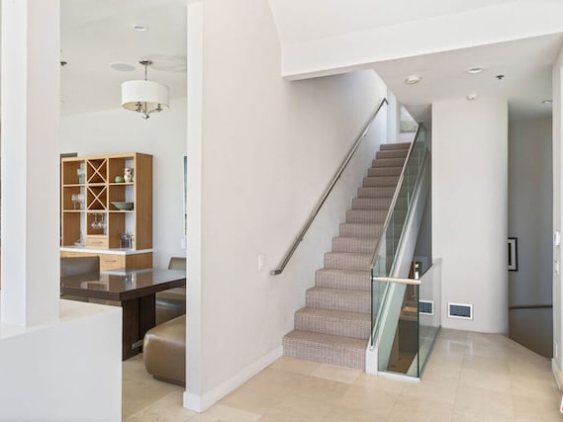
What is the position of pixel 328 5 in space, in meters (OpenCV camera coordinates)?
(0.41, -1.79, 3.62)

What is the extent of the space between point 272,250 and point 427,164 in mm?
3447

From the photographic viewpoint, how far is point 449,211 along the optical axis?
199 inches

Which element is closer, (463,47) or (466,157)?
(463,47)

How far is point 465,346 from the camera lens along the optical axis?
14.2ft

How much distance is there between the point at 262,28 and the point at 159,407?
10.5ft

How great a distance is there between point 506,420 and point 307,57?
335 centimetres

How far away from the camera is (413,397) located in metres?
3.16

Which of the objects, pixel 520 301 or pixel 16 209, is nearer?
pixel 16 209

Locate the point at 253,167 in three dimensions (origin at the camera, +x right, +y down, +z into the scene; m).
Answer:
(-0.24, -0.37, 3.60)

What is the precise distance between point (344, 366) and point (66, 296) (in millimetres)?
2879

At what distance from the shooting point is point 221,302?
3169 millimetres

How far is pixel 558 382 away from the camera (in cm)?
326

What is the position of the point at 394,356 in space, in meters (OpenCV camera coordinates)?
(1.03, 1.33, 3.80)

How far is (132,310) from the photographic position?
411 centimetres

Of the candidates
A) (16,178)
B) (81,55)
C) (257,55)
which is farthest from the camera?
(81,55)

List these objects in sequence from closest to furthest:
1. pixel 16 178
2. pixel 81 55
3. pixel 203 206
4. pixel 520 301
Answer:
1. pixel 16 178
2. pixel 203 206
3. pixel 81 55
4. pixel 520 301

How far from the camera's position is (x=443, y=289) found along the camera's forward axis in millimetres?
5045

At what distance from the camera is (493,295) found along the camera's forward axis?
4818 mm

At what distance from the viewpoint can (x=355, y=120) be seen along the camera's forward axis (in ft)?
21.7

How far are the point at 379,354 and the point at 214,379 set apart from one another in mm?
1501

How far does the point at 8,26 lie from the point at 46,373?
1.32 meters

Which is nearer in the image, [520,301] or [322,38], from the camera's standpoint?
[322,38]
